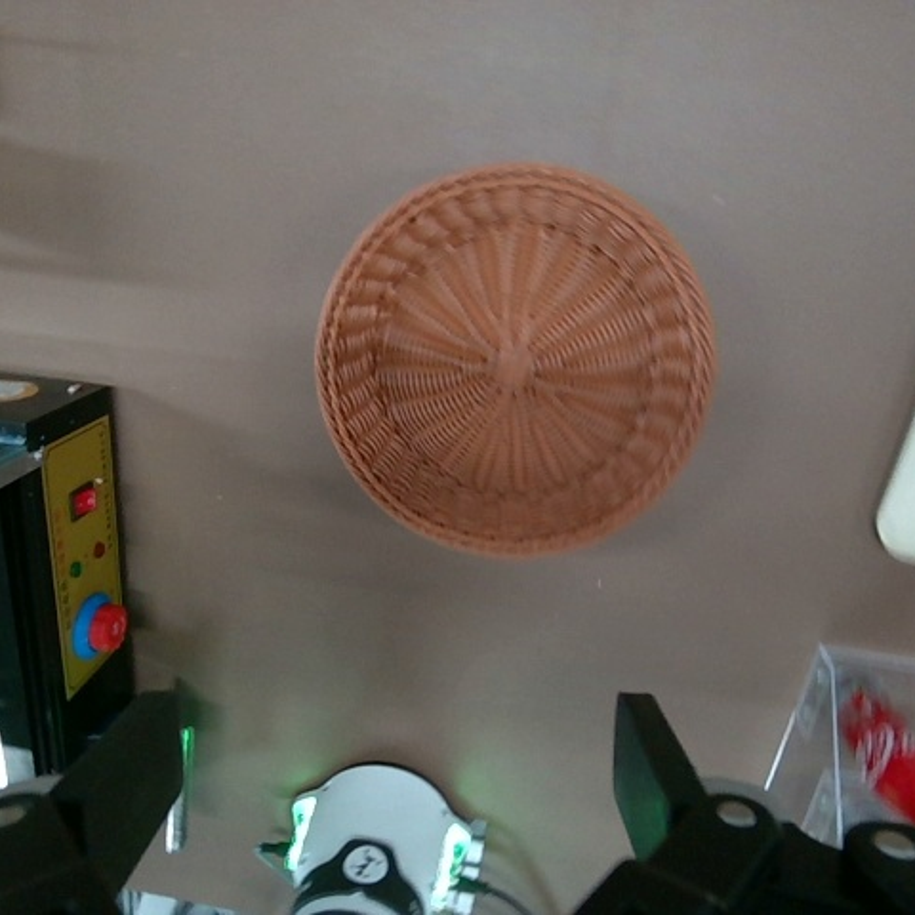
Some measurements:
Fingers up or down in cam image for the empty basket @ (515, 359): Up
the empty basket left/right of gripper: Right
approach-axis distance from fingertips to the empty basket: 44.0 centimetres
